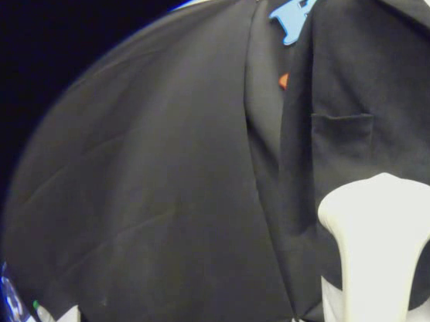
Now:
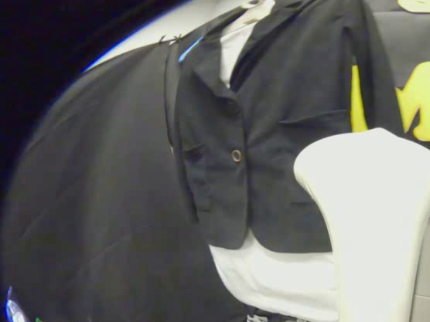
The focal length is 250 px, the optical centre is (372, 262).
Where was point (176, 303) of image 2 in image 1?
[215, 297]
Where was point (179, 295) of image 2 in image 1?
[220, 288]
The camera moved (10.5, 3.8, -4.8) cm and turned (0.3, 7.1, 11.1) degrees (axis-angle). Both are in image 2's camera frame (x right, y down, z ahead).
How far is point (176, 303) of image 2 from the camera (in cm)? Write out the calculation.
Same point in image 1: (215, 297)
Lens distortion: too large to triangulate
Estimated depth ≈ 43.3 cm
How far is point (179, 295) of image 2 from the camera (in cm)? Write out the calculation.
Same point in image 1: (220, 288)
Lens distortion: too large to triangulate
Estimated depth ≈ 43.8 cm
